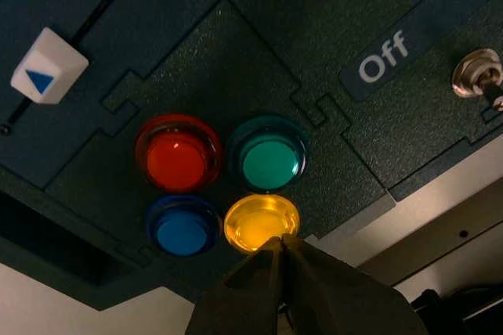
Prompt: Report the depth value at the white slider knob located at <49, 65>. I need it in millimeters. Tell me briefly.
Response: The white slider knob located at <49, 65> has a depth from the camera of 94 millimeters.

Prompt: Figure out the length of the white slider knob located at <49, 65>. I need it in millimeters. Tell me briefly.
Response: Measured end to end, the white slider knob located at <49, 65> is approximately 20 millimeters.

